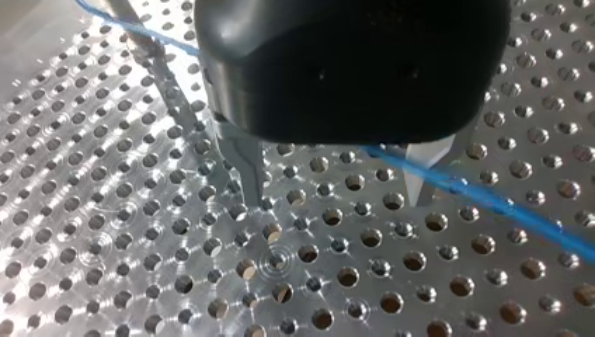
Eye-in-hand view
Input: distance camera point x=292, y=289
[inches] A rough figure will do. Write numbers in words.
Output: seven inches
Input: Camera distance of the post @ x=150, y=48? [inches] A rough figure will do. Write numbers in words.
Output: ten inches
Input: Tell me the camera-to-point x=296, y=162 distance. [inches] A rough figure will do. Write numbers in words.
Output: eight inches
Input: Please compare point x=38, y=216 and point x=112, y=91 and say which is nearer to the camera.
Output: point x=38, y=216
